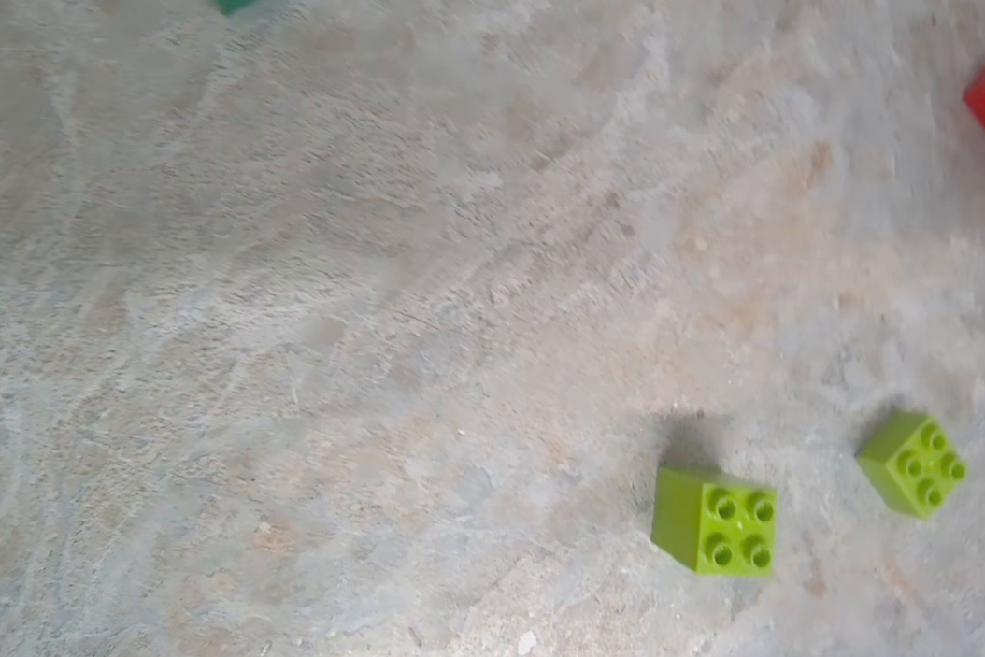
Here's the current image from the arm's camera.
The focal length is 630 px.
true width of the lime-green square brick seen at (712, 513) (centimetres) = 4.5
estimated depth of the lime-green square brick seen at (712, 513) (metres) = 0.230
